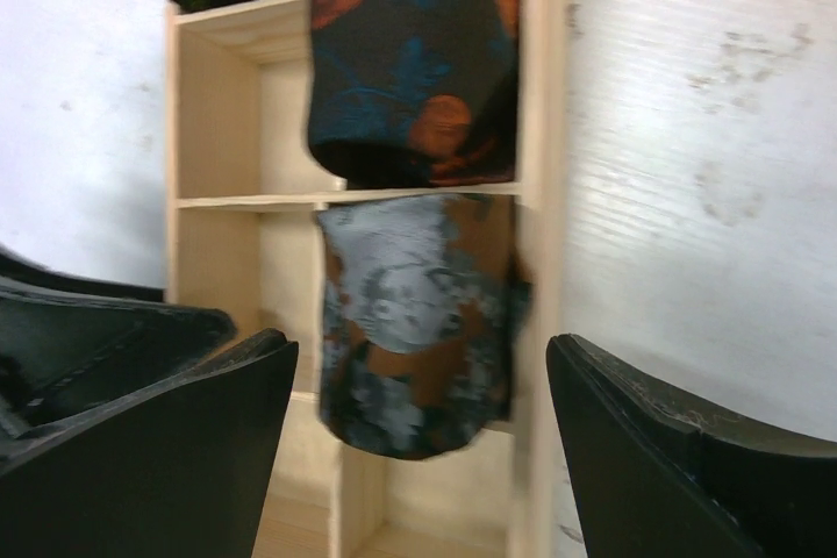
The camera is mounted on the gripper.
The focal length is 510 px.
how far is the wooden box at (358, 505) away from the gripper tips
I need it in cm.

10.8 centimetres

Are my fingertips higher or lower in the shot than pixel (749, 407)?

higher

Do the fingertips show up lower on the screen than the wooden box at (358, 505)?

no

